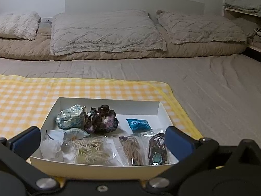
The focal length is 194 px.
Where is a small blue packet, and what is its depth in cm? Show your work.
Location: (138, 124)
Edges: (128, 125), (149, 125)
Span in the image = 149 − 128 = 21 px
True span ≈ 5.6 cm
Distance from the camera = focal length × true span ÷ span in the image = 194 × 5.6 ÷ 21 = 51.7 cm
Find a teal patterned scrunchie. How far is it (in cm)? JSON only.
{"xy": [72, 116], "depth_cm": 47.5}
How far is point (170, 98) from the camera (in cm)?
68.8
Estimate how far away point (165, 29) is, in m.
1.268
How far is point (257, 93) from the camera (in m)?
0.683
